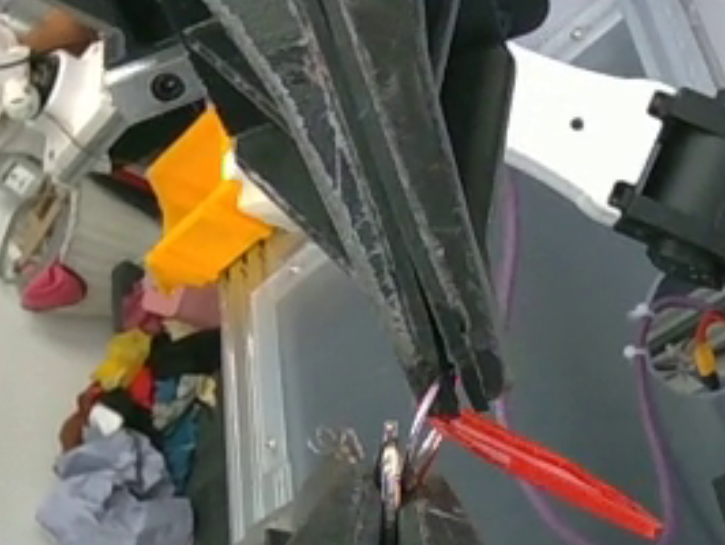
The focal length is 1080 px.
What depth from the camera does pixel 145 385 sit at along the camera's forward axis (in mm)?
2662

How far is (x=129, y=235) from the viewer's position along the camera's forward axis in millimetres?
2892

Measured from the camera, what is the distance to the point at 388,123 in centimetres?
13.0

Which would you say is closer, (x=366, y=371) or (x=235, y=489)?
(x=366, y=371)

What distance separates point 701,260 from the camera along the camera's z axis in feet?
1.686

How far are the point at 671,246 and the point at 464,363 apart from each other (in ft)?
1.342

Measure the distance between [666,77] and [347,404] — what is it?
0.355m

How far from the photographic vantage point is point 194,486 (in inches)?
99.52

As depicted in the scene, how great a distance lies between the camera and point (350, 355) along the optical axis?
894 mm

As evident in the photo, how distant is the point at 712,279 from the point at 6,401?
236.0 centimetres

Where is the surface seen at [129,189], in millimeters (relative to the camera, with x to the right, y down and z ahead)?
(-605, -212, 2852)

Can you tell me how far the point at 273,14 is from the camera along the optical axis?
0.437ft

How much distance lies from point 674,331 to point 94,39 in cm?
99.8

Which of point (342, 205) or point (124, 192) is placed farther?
point (124, 192)

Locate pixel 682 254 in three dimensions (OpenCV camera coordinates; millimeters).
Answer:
(155, -8, 515)

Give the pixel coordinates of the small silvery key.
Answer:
(393, 456)

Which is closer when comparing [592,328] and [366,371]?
[592,328]

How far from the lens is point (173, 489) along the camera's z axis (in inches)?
99.70
